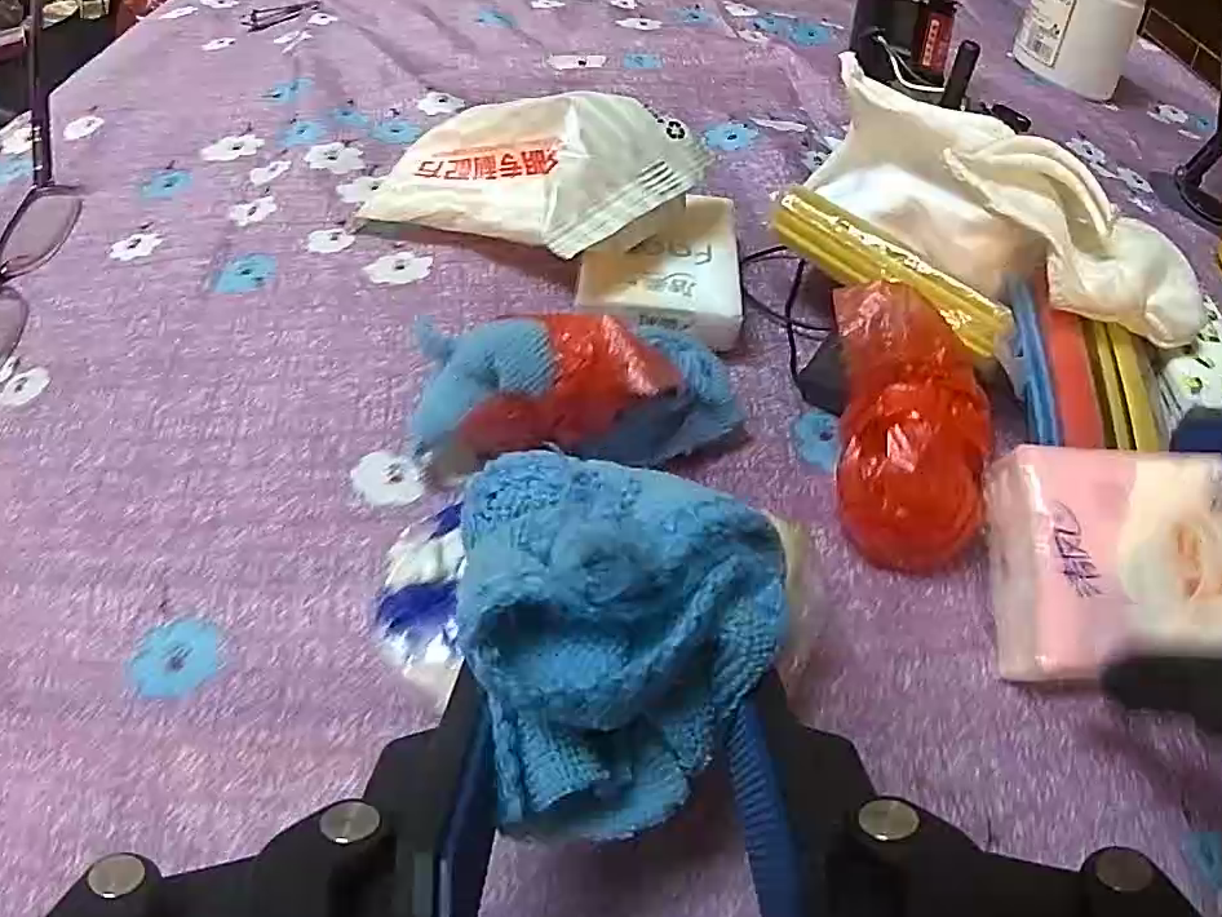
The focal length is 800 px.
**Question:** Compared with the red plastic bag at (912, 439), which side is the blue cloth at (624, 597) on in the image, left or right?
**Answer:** left

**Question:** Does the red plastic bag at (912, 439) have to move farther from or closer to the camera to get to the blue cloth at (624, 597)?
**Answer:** closer

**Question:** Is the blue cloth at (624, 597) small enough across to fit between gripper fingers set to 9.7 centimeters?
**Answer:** yes

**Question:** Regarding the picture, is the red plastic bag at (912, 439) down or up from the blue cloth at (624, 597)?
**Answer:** up

